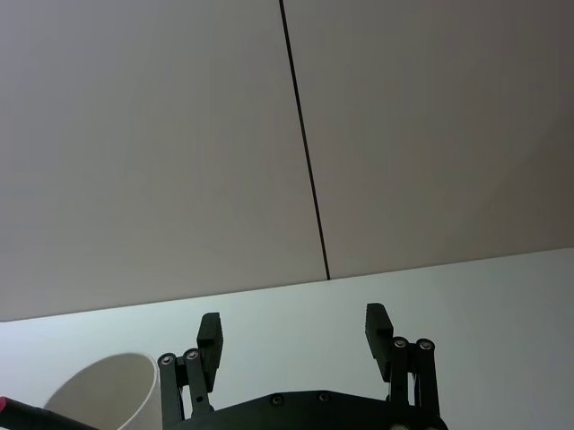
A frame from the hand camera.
the surface at 336,368 camera distance: 39.7 centimeters.
nearest pick (the surface at 334,137, the surface at 91,228): The surface at 334,137.
the surface at 344,261 camera depth: 52.8 centimeters.
distance from camera to the surface at 556,244: 49.8 centimeters.
the surface at 166,115 range from camera: 44.6 centimeters.
the surface at 267,311 range from camera: 50.3 centimeters.
